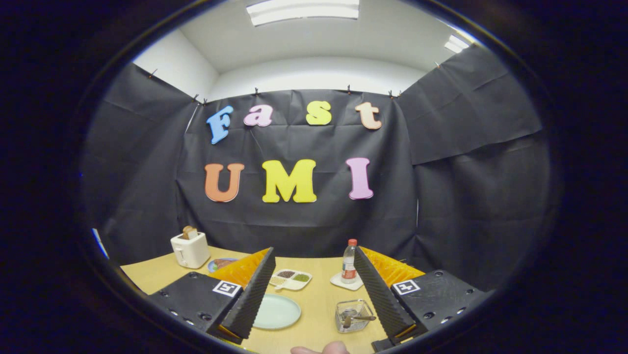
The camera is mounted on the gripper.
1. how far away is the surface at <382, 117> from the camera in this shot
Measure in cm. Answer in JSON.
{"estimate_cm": 109.0}
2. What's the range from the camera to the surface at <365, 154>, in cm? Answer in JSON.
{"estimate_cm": 105.4}
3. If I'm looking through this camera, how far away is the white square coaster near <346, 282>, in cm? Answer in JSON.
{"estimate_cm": 48.6}
